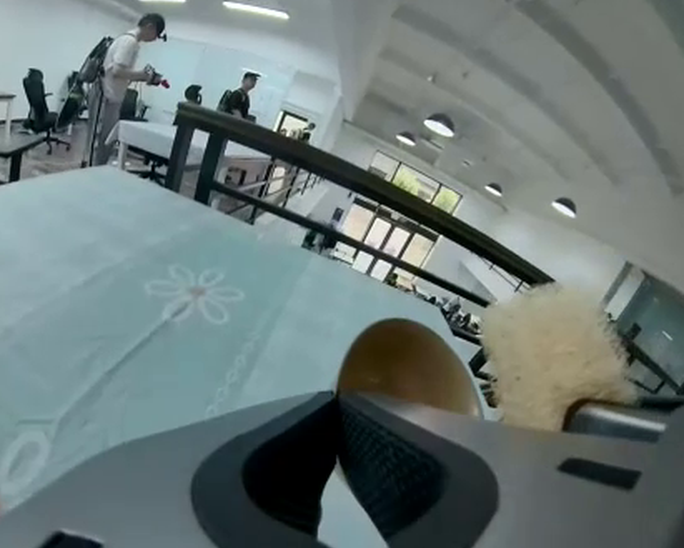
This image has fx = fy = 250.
> how far away is point (185, 152) from the camera in this shot
(Unit: centimeters) A rough figure will do. Tell me briefly.
About 77 cm.
> Would you say point (411, 350) or point (332, 283) is farther from the camera? Tell me briefly.
That would be point (332, 283).
> Estimate depth: point (333, 295). (Unit: centimeters) A rough figure will do. Tell me briefly.
56 cm or so.
> How much is the distance from point (180, 210) to point (411, 350)? (Unit: centimeters) A rough figure will do. Tell me briefly.
67 cm or so.
> How much distance separates the camera from point (411, 59)? (Unit: centimeters) A rough figure will do. Tell me briefly.
Roughly 372 cm from the viewpoint.
> Determine the distance from point (185, 152) to point (411, 59). (Unit: centimeters) A rough figure will do. Tell me briefly.
Approximately 499 cm.
> Looking at this photo, what's the depth of point (330, 355)? (Unit: centimeters) A rough figure will do. Tell me briefly.
The camera is 40 cm from point (330, 355).
> Depth reading at point (180, 210)? (Unit: centimeters) A rough figure will do. Tell me briefly.
The camera is 58 cm from point (180, 210).
